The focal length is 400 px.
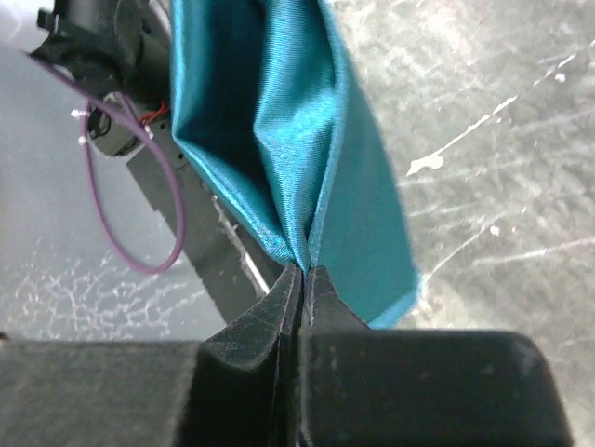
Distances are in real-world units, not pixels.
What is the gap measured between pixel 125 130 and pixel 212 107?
32.2 centimetres

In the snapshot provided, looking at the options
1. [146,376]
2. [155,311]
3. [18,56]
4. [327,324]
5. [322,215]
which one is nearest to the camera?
[146,376]

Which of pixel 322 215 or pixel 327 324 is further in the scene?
pixel 322 215

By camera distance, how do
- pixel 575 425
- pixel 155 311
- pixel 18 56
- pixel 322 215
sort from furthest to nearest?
pixel 18 56
pixel 155 311
pixel 575 425
pixel 322 215

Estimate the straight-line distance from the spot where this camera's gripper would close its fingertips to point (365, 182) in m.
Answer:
0.07

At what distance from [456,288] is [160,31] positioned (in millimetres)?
405

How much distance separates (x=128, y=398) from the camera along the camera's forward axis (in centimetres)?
3.2

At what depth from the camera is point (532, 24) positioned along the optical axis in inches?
13.28

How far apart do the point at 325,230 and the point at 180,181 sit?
0.974 feet

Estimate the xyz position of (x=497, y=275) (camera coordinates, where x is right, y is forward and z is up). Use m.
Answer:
(0.171, 0.333, -0.044)

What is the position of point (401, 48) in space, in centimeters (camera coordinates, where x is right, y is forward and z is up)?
(9.8, 37.1, 16.4)

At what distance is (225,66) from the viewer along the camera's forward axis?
162 mm

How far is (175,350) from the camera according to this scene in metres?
0.03

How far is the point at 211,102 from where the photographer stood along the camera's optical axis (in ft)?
0.54

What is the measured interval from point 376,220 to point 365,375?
175mm

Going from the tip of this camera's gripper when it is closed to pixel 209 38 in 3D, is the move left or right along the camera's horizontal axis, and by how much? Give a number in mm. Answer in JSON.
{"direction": "left", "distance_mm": 38}

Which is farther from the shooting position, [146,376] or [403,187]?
[403,187]

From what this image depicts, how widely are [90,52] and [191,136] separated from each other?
21.4cm

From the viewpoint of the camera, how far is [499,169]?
13.31 inches

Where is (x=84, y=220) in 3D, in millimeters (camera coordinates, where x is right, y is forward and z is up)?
(-236, 462, 4)

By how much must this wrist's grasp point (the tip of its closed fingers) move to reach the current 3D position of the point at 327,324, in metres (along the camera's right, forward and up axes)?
(0.002, -0.062, -0.004)

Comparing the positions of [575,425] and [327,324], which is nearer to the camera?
[327,324]

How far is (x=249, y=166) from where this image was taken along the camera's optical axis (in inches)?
6.58

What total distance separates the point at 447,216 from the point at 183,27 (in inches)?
10.74

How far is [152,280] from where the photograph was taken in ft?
1.41

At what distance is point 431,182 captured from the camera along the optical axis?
355 millimetres

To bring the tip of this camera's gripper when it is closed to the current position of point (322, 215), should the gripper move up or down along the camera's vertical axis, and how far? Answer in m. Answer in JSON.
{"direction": "up", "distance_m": 0.021}
